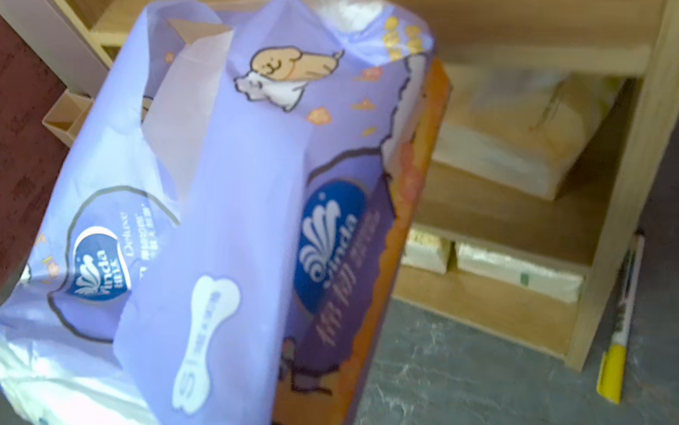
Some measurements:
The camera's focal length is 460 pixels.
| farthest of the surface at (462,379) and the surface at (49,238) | The surface at (462,379). |
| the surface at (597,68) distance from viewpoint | 18.0 centimeters. |
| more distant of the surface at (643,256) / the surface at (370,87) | The surface at (643,256). |
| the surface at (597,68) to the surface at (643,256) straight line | 33.5 centimeters. |
